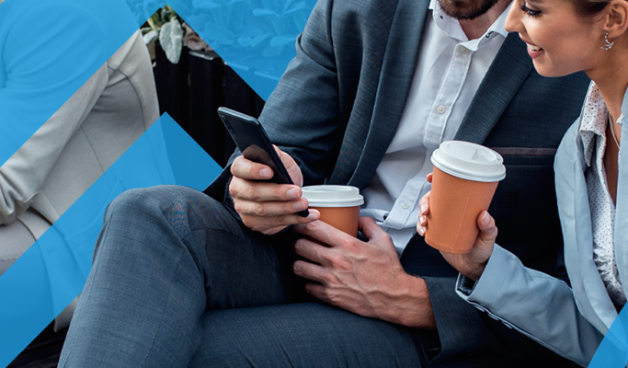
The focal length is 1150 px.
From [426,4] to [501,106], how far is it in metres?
0.31

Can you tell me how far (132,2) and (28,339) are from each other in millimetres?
1278

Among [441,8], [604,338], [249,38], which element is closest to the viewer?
[604,338]

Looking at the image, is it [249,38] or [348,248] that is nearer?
[348,248]

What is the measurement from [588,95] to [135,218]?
913mm

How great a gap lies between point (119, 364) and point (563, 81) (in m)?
1.11

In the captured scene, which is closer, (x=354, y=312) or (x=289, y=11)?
(x=354, y=312)

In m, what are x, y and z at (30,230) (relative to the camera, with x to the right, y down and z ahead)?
(-0.72, 0.12, 2.92)

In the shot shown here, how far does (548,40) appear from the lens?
6.57 feet

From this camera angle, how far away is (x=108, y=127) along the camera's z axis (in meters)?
3.04

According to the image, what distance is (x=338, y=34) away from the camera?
2.69 metres

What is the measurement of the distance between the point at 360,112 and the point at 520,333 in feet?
2.18

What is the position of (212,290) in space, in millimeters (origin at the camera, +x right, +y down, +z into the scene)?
(-210, 219, 2390)

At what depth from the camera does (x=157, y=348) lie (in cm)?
214

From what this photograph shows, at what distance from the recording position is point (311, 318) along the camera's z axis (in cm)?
238

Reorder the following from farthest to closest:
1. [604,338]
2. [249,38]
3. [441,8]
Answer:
[249,38] → [441,8] → [604,338]

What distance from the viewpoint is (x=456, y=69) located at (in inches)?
101

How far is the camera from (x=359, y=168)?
8.71 feet

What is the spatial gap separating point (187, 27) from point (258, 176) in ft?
5.24

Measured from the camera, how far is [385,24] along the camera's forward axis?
2.64m

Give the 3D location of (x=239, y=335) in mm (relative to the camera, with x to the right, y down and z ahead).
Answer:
(-149, 301, 2307)

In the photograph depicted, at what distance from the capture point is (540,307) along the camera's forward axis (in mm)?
2203

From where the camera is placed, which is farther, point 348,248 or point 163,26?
point 163,26
